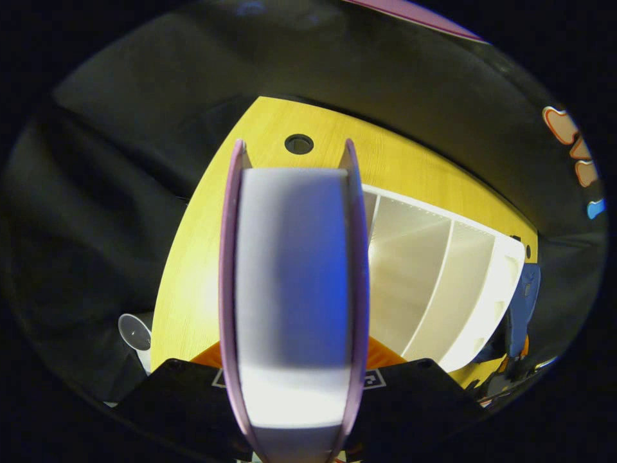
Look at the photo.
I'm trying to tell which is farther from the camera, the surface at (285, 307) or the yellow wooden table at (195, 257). yellow wooden table at (195, 257)
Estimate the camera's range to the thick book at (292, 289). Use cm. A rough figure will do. 9
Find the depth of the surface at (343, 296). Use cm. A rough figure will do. 9
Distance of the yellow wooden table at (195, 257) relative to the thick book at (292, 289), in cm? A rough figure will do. 28
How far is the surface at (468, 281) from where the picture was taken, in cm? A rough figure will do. 19
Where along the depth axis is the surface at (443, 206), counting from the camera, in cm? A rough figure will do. 38
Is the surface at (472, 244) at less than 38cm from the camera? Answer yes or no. Yes.
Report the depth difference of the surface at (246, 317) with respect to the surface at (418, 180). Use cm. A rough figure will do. -30
